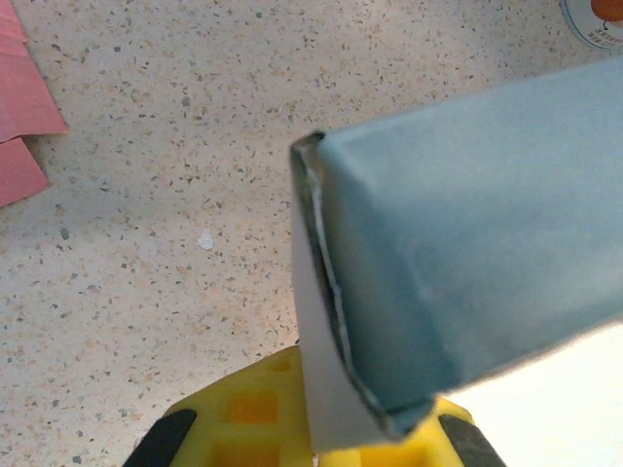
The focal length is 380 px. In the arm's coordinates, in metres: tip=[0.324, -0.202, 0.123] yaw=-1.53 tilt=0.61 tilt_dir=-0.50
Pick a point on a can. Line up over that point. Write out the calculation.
Can: pixel (596, 19)
Where the gripper would land: (246, 306)
Offset right in the image ~ 0.231 m
Offset up in the image ~ 0.185 m
Image right, in the arm's axes = (cos(yaw), sin(yaw)) = (cos(-1.53), sin(-1.53)) = (0.041, -0.999)
Image up, in the arm's axes = (-sin(yaw), cos(yaw)) = (0.999, 0.041)
Move = offset right * image right + offset up * image up = 0.231 * (0.041, -0.999) + 0.185 * (0.999, 0.041) = (0.194, -0.223) m
Target = tip + move = (0.324, -0.202) + (0.194, -0.223) = (0.518, -0.425) m
Length of the move = sqrt(0.194**2 + (-0.223)**2) = 0.296 m
Already lined up (within 0.02 m)? 0.296 >= 0.02, so no
